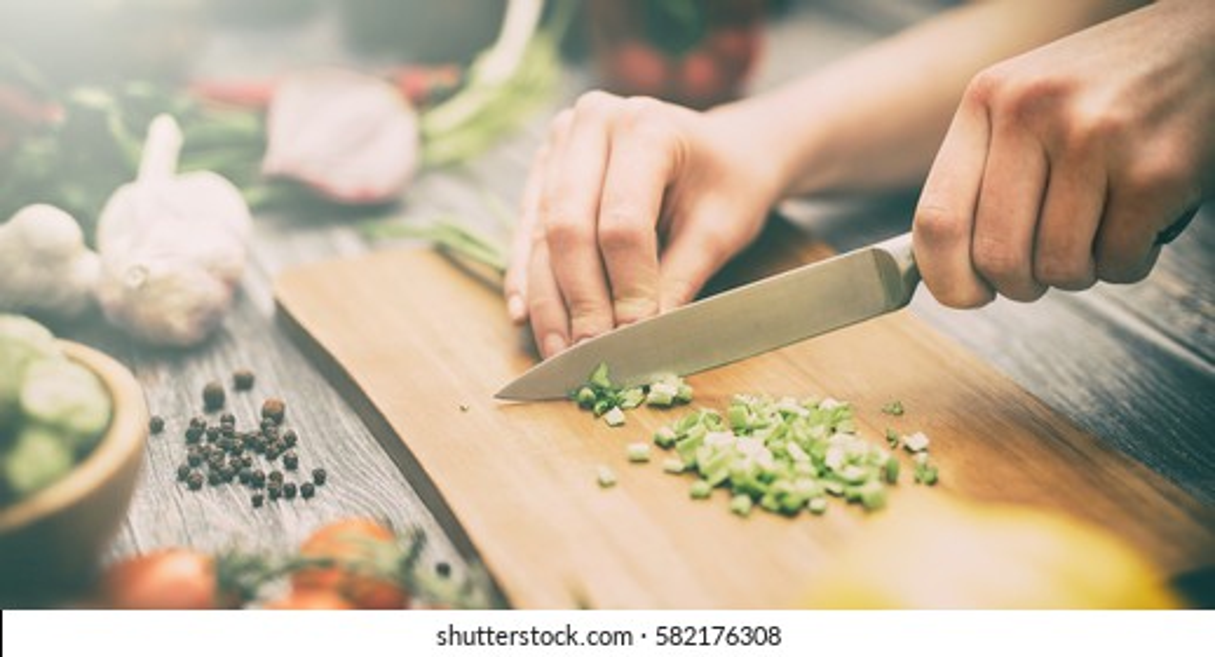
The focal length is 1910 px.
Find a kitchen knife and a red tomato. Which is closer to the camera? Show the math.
Kitchen knife: at (737, 322), depth ≈ 60.7 cm
Red tomato: at (165, 583), depth ≈ 52.7 cm
Compare the depths: 52.7 < 60.7
Closer to the camera: red tomato
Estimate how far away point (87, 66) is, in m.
0.84
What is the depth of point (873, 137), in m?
0.75
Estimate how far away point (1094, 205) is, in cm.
57.5
